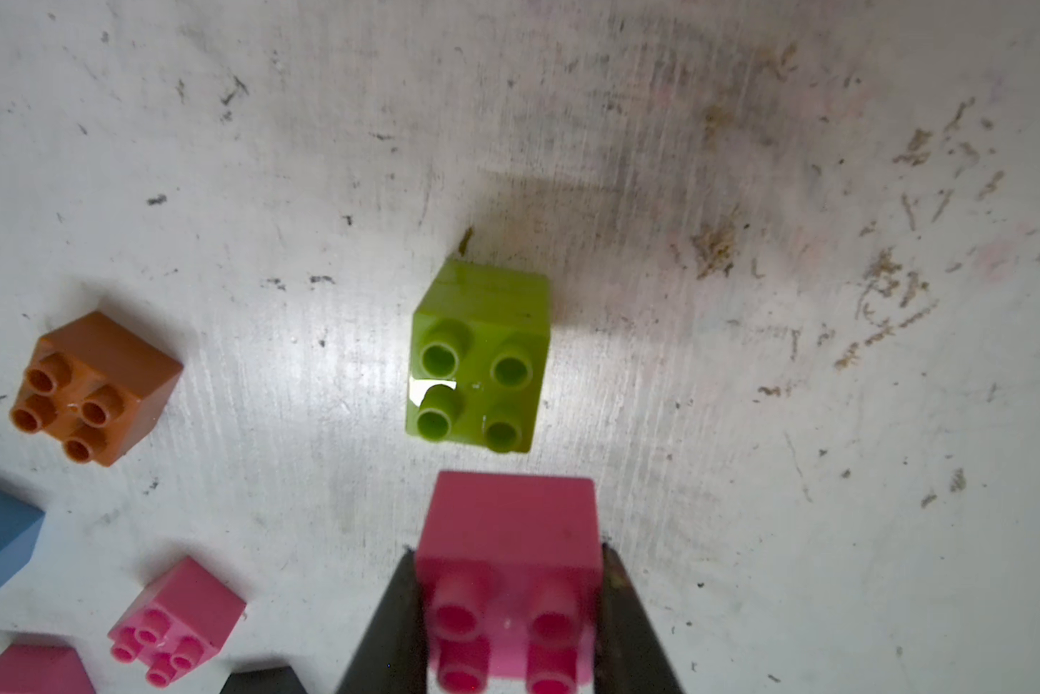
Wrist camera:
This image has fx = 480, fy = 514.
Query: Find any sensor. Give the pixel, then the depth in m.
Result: I can't spot any sensor.
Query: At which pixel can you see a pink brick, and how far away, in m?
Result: <511, 520>, 0.092 m
